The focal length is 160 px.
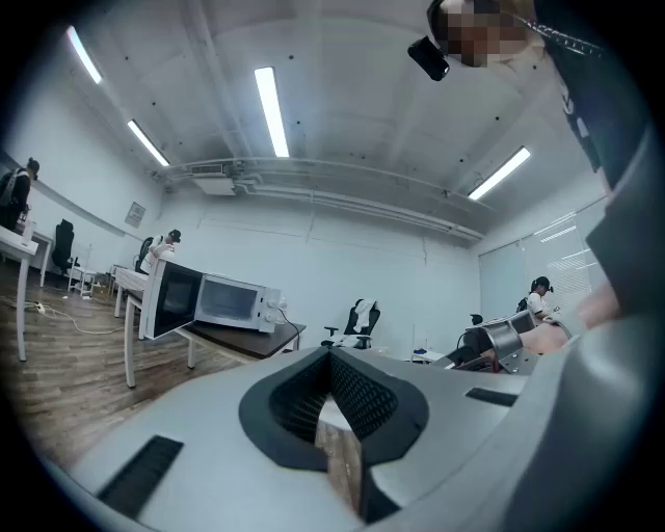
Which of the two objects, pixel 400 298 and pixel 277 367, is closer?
pixel 277 367

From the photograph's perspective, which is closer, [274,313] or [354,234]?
[274,313]

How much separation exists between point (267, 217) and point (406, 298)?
316.4cm

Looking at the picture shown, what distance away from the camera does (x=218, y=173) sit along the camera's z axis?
7.697 ft

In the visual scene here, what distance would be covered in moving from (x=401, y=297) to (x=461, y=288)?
1.561 metres

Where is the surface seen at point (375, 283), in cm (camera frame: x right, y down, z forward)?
(77.3, 31.4, 277.9)

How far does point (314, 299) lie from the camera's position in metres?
2.653

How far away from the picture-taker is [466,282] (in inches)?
114.15

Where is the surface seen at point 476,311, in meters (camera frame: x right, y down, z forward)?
(3.239, 1.027, 2.745)

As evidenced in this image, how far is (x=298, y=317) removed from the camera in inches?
100.78

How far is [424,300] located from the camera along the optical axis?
2.742 metres

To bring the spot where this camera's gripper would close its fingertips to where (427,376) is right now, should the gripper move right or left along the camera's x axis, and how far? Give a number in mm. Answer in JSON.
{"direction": "right", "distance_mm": 37}

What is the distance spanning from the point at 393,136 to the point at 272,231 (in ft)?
9.180

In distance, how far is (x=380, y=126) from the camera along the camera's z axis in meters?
1.991

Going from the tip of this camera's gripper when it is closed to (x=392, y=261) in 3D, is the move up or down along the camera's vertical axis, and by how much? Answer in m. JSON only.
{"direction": "up", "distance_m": 0.141}

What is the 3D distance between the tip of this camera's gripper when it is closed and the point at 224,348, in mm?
642

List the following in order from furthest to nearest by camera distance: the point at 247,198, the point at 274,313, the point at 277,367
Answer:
the point at 247,198 → the point at 274,313 → the point at 277,367

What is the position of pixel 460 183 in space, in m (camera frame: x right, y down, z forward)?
(2.623, -1.697, 2.475)

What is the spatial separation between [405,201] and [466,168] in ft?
4.781

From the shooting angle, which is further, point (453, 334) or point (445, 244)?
point (445, 244)

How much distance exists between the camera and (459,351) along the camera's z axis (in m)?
0.131

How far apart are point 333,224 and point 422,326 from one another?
260.5 centimetres

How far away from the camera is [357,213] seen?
311.5cm

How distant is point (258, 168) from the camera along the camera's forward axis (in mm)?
2672

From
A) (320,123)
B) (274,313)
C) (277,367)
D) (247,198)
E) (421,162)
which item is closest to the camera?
(277,367)

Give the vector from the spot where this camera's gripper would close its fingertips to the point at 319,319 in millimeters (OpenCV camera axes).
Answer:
(-235, 856, 2457)

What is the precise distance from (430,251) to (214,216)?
4.813 metres
